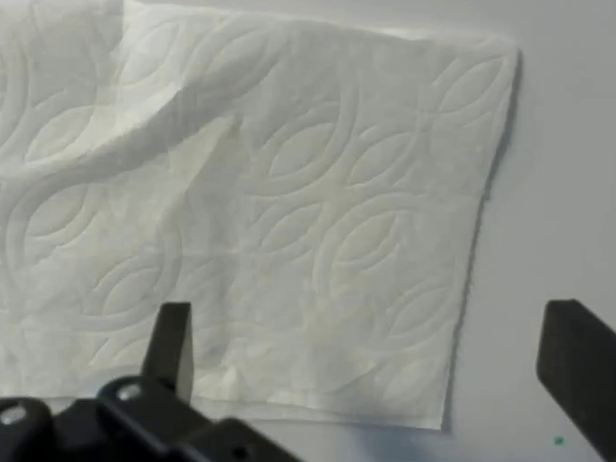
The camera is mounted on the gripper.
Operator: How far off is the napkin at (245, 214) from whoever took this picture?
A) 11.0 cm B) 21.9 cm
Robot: B) 21.9 cm
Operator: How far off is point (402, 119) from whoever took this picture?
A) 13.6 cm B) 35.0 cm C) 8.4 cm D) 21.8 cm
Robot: D) 21.8 cm
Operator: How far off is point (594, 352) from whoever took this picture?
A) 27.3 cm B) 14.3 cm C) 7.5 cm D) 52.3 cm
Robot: B) 14.3 cm
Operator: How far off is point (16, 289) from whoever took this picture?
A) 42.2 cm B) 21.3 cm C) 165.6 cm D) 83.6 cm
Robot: B) 21.3 cm
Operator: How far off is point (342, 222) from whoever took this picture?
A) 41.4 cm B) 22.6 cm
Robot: B) 22.6 cm
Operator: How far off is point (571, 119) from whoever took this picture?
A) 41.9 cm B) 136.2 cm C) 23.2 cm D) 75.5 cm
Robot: C) 23.2 cm
